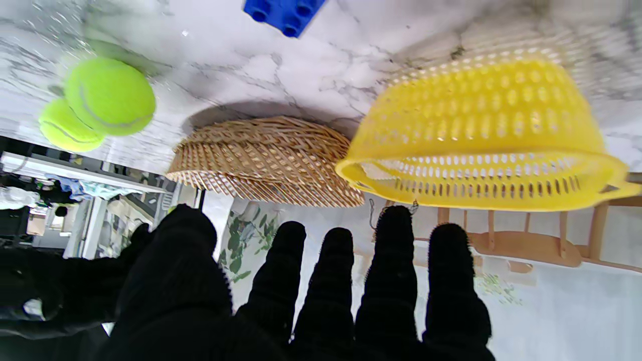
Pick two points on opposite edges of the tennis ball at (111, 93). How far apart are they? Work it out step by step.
True size ~ 6.1 cm
Opposite edges: (94, 129), (126, 64)
Size in pixels = sqrt((126 - 94)**2 + (129 - 64)**2) = 72 px
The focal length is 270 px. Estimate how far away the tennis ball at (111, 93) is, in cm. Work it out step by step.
Distance from the camera = focal length * true size / size in pixels = 270 * 6.1 / 72 = 22.9 cm
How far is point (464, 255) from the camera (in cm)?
11.4
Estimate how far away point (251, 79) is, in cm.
23.4
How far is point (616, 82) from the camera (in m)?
0.166
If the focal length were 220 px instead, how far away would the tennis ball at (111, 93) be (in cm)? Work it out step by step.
Distance from the camera = focal length * true size / size in pixels = 220 * 6.1 / 72 = 18.6 cm
